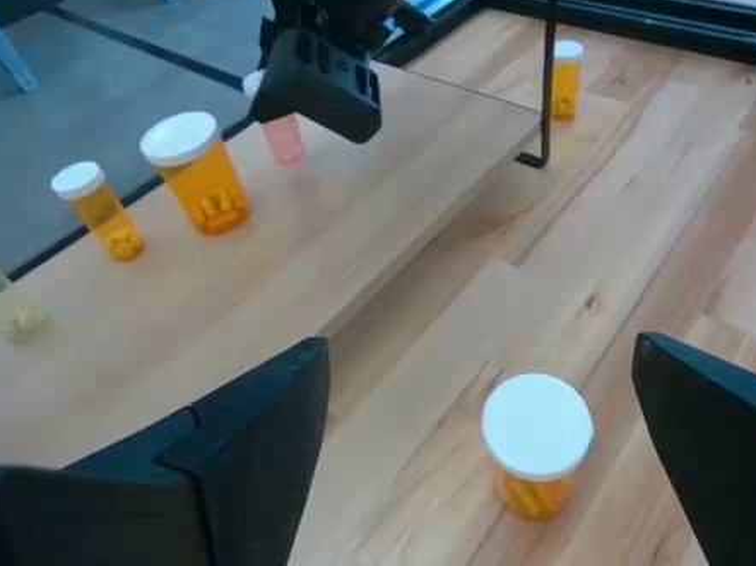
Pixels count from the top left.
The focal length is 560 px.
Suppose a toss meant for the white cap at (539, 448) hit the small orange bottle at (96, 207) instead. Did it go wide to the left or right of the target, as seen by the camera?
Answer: Left
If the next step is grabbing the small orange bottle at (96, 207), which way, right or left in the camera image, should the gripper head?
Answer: Left
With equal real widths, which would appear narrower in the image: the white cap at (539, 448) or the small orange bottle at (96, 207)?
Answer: The small orange bottle
